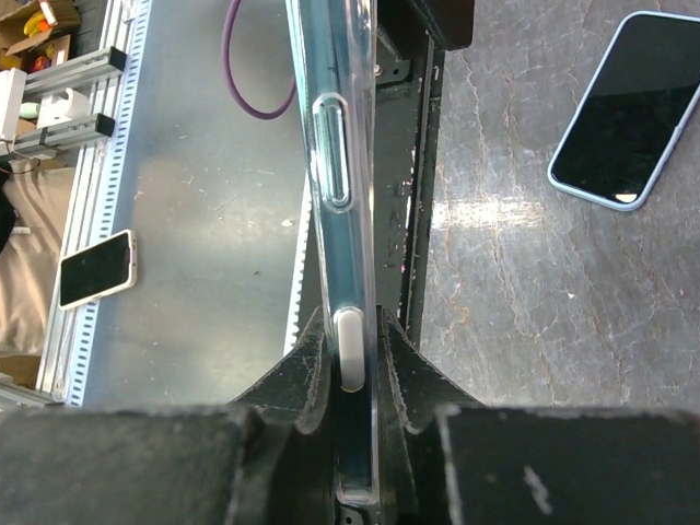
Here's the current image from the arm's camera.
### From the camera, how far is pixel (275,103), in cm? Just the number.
56.2

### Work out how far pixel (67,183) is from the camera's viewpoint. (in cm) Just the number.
90.7

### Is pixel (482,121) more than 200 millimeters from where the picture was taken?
Yep.

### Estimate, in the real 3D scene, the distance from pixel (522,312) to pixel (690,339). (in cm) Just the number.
11.7

